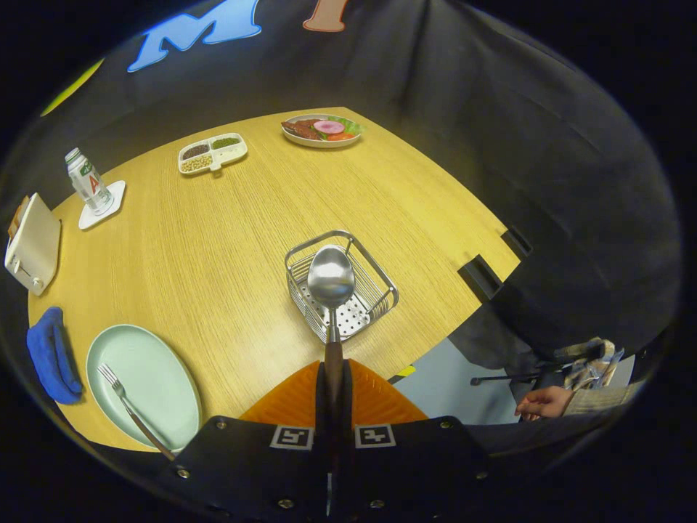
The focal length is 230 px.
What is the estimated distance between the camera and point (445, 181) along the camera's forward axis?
508 mm

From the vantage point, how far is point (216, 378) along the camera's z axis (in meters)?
0.21

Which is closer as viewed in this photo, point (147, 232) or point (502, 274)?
point (147, 232)

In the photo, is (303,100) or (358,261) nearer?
(358,261)

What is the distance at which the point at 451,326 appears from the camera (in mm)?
291

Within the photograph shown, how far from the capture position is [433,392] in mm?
894

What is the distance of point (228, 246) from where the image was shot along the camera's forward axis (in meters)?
0.31

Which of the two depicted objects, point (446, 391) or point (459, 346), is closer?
point (446, 391)

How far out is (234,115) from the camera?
19.83 inches

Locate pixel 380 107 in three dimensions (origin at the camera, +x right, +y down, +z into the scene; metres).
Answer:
(0.130, -0.679, 0.705)

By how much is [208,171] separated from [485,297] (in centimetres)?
57.8

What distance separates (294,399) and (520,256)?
0.51 meters

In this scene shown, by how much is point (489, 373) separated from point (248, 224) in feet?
4.52

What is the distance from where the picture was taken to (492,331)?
1099 millimetres

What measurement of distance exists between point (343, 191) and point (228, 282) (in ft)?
0.88

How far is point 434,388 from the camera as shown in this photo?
0.91m

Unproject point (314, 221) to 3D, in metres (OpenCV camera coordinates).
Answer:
(-0.053, -0.071, 0.358)

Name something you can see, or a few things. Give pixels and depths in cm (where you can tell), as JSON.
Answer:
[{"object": "wooden table", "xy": [230, 232], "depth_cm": 32.0}, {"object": "white toaster", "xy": [34, 245]}, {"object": "wire cutlery holder", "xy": [358, 314]}, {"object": "blue cloth", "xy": [54, 355]}, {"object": "fork", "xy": [131, 412]}, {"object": "pale green oval plate", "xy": [157, 382]}]
